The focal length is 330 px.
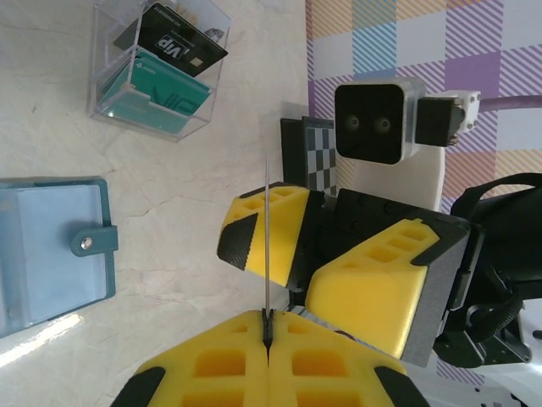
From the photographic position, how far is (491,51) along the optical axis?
1.918 ft

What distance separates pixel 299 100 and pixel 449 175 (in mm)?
328

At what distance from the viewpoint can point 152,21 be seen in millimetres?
264

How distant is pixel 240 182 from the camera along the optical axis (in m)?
0.474

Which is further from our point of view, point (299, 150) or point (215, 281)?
point (299, 150)

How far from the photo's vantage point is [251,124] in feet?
1.634

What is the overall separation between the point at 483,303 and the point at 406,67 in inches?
22.20

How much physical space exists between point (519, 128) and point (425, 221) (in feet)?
1.944

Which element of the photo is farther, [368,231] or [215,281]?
[215,281]

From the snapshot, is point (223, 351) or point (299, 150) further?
point (299, 150)

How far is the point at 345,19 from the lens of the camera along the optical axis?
696mm

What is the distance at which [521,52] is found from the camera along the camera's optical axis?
566mm

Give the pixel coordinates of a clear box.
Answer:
(110, 106)

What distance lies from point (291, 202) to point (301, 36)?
57.9 cm

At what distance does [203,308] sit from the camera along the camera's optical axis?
413 mm

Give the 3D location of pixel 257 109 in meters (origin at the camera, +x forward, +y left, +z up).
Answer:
(0.512, 0.013, 0.146)

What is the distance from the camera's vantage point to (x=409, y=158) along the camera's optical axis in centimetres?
17.4

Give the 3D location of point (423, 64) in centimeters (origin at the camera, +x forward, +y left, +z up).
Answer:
(63.9, -30.6, 27.1)
